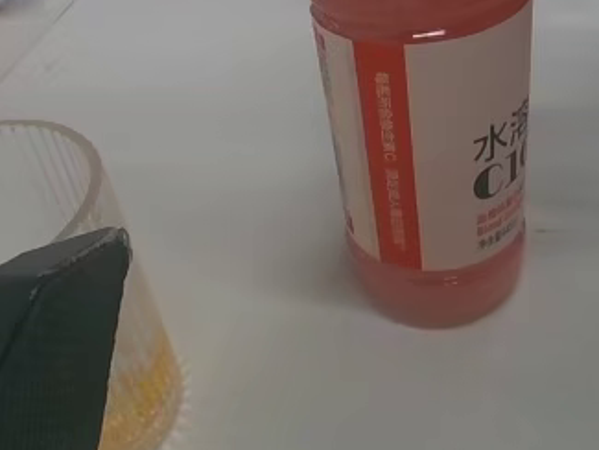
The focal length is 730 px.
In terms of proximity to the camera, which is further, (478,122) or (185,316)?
(185,316)

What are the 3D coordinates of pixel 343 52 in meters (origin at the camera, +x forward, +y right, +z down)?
(0.190, 0.012, -0.046)

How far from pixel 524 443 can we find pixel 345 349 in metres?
0.062

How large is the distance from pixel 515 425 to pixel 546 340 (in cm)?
3.2

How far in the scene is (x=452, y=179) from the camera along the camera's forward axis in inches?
7.93

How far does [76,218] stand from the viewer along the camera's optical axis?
0.168 m

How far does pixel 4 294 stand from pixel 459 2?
13.2 cm

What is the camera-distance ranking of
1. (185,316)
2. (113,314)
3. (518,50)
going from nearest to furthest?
(113,314) < (518,50) < (185,316)

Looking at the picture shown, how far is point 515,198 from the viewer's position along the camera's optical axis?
8.57 inches

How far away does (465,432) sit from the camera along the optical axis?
21.3 cm

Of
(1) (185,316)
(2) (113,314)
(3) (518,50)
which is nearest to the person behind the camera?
(2) (113,314)

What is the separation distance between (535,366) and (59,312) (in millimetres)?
179

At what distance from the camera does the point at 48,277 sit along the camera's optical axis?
76 mm

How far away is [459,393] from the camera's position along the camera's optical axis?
0.222 m

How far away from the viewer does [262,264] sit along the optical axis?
0.900ft

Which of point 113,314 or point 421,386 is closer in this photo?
point 113,314

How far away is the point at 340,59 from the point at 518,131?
5.5cm

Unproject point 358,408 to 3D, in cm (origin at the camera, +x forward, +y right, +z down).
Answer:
(22.4, 1.8, 5.5)

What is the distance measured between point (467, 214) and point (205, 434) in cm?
10.3

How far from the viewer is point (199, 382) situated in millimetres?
242

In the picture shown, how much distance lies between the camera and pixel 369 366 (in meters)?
0.234

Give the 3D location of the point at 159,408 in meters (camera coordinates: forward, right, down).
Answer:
(0.224, -0.042, 0.055)
